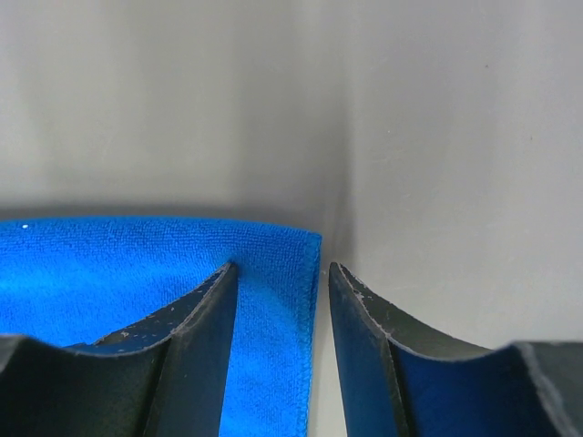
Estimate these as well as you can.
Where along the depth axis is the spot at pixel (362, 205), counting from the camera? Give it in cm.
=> The depth is 14.6 cm.
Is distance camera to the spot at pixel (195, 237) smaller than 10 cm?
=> No
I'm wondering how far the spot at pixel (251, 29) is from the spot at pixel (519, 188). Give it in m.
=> The distance is about 0.120 m.
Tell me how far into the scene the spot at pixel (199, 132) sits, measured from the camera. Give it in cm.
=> Its depth is about 14.3 cm.
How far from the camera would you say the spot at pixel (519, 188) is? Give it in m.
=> It's 0.139 m away.
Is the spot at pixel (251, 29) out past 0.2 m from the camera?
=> No
